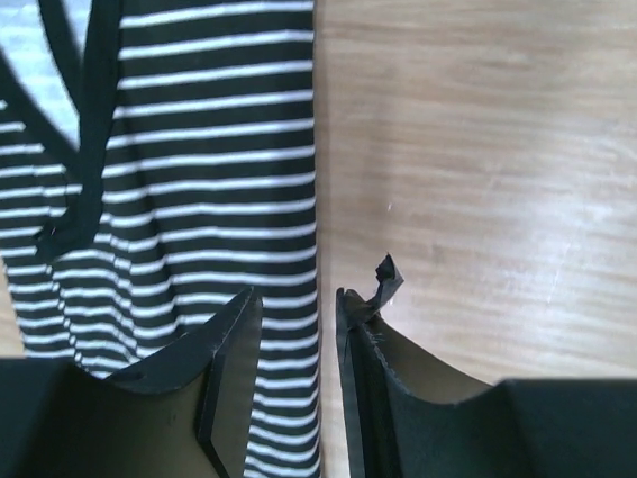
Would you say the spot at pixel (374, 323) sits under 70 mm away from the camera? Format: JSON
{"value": false}
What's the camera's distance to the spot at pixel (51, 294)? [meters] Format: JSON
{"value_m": 0.210}
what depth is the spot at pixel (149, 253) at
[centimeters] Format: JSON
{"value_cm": 18.2}
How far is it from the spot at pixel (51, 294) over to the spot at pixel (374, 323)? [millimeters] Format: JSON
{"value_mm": 178}
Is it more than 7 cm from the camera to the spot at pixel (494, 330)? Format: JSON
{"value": true}
